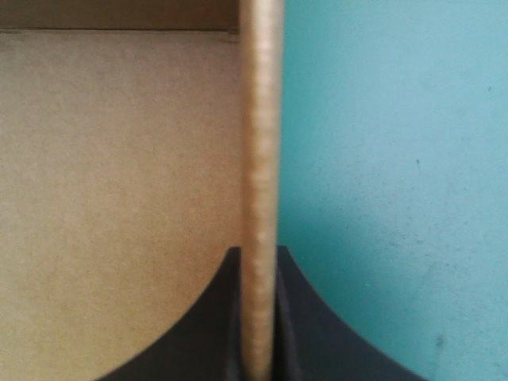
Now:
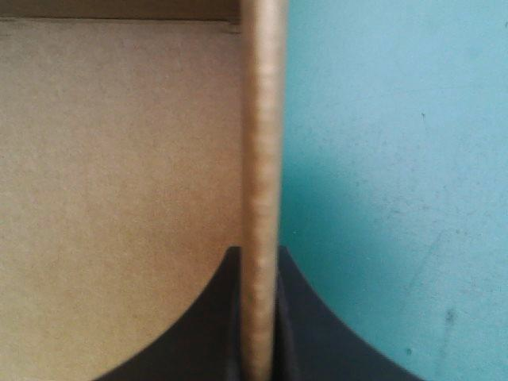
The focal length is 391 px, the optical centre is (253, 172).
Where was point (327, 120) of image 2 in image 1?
[334, 161]
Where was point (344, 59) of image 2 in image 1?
[351, 111]
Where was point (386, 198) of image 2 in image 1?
[385, 232]
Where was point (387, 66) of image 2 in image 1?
[388, 118]
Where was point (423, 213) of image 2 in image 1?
[417, 246]
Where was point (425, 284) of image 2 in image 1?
[417, 311]
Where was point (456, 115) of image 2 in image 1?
[447, 162]
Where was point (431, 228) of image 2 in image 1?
[424, 260]
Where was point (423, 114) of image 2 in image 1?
[418, 160]
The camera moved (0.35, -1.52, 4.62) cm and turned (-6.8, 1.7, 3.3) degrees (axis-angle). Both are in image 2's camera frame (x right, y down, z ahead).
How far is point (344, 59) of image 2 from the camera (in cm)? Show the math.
Match in image 1: (351, 111)
Lens distortion: small
With the camera's turn undone = (351, 111) rotated by (6.8, -1.7, -3.3) degrees = (336, 58)
Disparity in x = 336 - 344 = -8 px, too small to triangulate
Depth by eye ≈ 32.1 cm
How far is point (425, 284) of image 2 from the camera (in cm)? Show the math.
Match in image 1: (417, 311)
Lens distortion: small
With the camera's turn undone = (417, 311) rotated by (6.8, -1.7, -3.3) degrees = (405, 251)
Disparity in y = 251 - 284 = -33 px
Pixels from centre = 251 - 172 = 79 px
Depth = (focal length · move down - pixels from centre · move ahead) / disparity = (391 · (-1.52) - 79 · 4.62) / (-33) = (-594.32 - 364.98) / (-33) = -959.3 / (-33) = 29.1 cm
